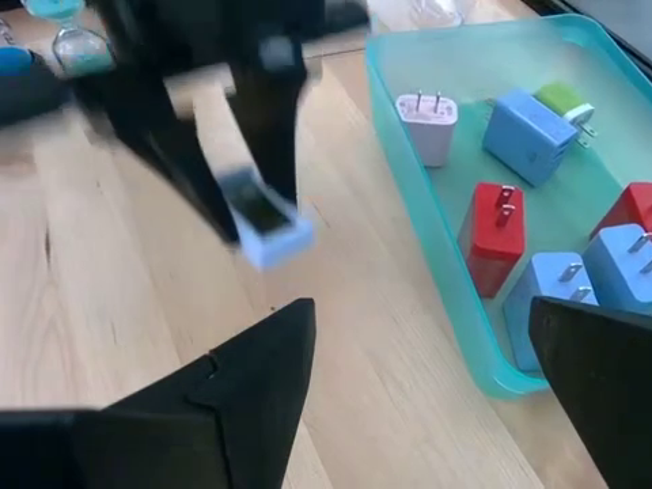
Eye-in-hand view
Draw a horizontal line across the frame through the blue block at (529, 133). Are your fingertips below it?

yes

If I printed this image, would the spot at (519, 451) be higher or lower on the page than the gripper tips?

lower

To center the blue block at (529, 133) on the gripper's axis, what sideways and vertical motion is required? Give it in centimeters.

8.7 right, 2.0 up

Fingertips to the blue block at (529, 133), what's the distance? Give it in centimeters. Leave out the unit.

23.5

